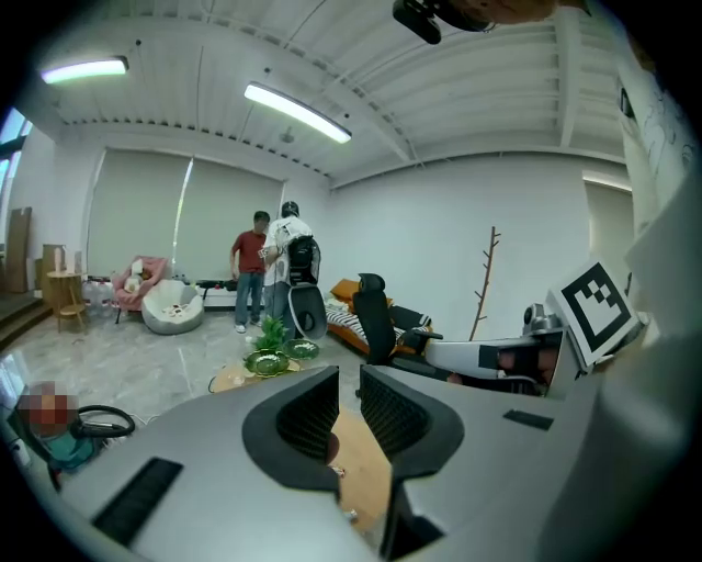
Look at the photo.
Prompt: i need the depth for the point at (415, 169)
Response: 2.10m

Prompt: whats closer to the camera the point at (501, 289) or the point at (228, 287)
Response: the point at (501, 289)

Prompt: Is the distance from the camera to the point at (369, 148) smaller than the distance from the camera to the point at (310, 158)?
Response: yes

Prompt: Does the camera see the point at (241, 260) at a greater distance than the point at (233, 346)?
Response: yes

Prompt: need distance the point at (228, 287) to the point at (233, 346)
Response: 1.33m

